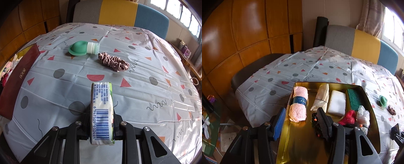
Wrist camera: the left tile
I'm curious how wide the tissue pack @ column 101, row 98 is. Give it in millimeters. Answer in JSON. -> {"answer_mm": 25}
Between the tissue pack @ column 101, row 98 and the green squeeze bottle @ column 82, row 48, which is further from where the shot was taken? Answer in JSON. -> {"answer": "green squeeze bottle"}
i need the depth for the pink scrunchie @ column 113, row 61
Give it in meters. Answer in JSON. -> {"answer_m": 0.181}
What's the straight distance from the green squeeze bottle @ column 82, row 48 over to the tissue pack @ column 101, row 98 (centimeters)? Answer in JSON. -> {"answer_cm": 16.2}
